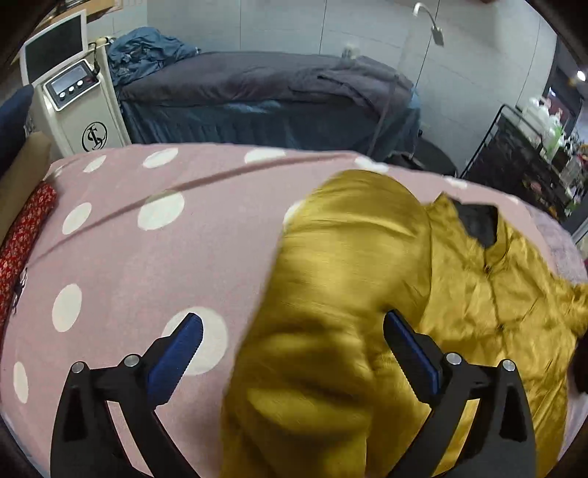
What's the z-distance of the spot at pixel <324, 162> from the camera? Tell me briefly. Answer: Close to 35.9 centimeters.
Camera-to-spot at pixel <183, 101> range? Tell me briefly. Answer: The camera is 78.6 centimeters from the spot at pixel <183, 101>.
Estimate the distance between the camera and the spot at pixel <318, 74>. Tell me briefly. Answer: That's 55.7 centimeters.
Camera distance of the spot at pixel <267, 84>? Tell me briefly. Answer: It's roughly 62.9 centimeters from the lens.
Depth of the spot at pixel <142, 98> from the viewer? Tell me briefly. Answer: Depth: 82.8 centimeters.
